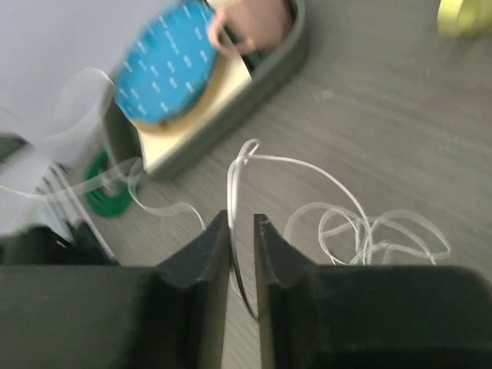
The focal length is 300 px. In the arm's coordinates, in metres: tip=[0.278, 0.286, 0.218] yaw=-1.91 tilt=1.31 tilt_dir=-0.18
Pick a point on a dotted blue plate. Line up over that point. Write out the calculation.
Dotted blue plate: pixel (170, 63)
Going straight down, the gripper lands at: (344, 264)
Offset right in the picture: about -0.202 m
Offset up in the picture: about 0.297 m
Picture right, in the arm's axes = (cos(yaw), sin(yaw)) = (cos(-1.91), sin(-1.91)) = (-0.333, -0.943)
Picture up, in the arm's axes = (-sin(yaw), cos(yaw)) = (0.943, -0.333)
Move = offset right * picture right + offset up * picture up = -0.202 * (-0.333, -0.943) + 0.297 * (0.943, -0.333) = (0.347, 0.092) m
New position = tip + move = (0.278, 0.286) + (0.347, 0.092) = (0.625, 0.378) m
Length of the move = sqrt(0.347^2 + 0.092^2) = 0.359 m
Lined up before the move (within 0.02 m)? 0.359 >= 0.02, so no
